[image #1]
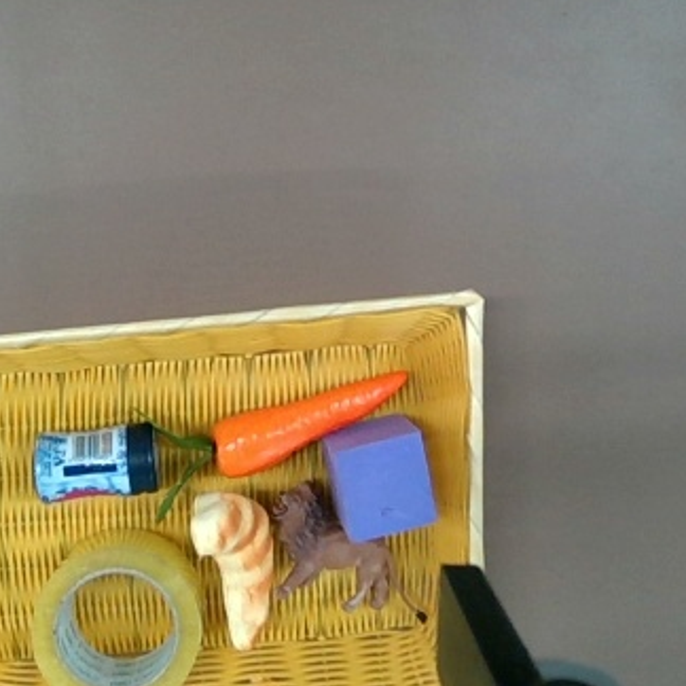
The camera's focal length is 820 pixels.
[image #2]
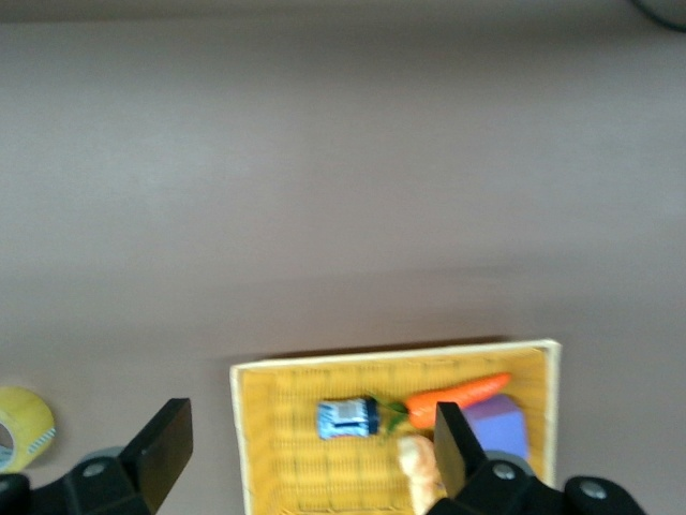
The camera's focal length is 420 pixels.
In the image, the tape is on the left.
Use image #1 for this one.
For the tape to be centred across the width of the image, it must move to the right.
